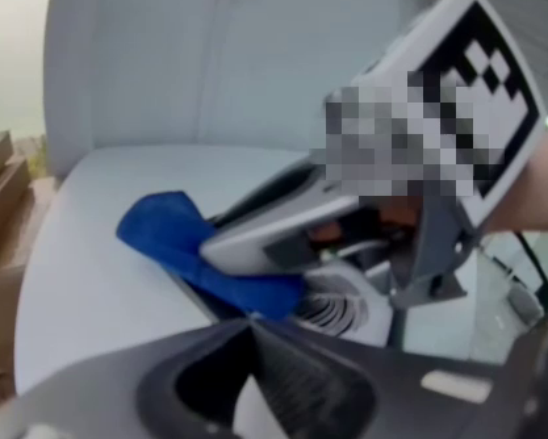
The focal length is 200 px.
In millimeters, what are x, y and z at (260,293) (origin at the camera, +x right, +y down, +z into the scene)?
(-9, 53, 135)

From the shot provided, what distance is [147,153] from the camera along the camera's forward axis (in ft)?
1.087

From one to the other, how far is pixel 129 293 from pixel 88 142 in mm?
381

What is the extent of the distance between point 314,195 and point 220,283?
0.086 m

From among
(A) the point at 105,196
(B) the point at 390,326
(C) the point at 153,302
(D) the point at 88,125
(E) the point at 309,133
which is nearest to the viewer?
(C) the point at 153,302

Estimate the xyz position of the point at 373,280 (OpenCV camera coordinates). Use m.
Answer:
(0.071, 0.042, 0.131)

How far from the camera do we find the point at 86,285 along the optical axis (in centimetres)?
10.1

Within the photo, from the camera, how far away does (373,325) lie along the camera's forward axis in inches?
5.56

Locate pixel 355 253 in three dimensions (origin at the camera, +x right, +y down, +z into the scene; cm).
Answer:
(4.8, 1.9, 11.2)

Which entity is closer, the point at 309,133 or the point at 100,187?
the point at 100,187

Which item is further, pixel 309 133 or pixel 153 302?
pixel 309 133

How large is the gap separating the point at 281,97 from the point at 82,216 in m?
0.591

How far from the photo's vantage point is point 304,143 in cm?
70.4

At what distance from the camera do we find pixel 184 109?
40.8cm

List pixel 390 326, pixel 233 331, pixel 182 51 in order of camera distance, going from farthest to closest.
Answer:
pixel 182 51 → pixel 390 326 → pixel 233 331

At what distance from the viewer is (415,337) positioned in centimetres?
14.7

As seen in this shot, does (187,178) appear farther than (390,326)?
Yes

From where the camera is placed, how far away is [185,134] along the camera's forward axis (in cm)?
44.4

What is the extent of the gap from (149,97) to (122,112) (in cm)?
6.5

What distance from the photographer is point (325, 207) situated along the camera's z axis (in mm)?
99

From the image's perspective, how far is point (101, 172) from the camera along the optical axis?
0.231 m

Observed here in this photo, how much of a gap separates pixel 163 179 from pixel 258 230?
0.221m

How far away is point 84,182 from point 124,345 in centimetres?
24.5
